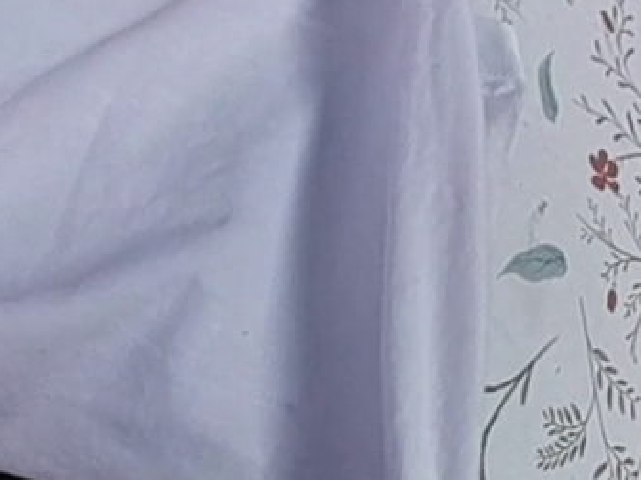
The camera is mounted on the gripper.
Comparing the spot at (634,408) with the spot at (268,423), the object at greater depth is the spot at (634,408).
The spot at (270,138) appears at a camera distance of 132 mm.
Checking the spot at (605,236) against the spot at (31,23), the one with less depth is the spot at (31,23).
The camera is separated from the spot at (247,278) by 120 mm.
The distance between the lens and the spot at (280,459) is 112 mm.
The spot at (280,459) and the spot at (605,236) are 155 mm apart.
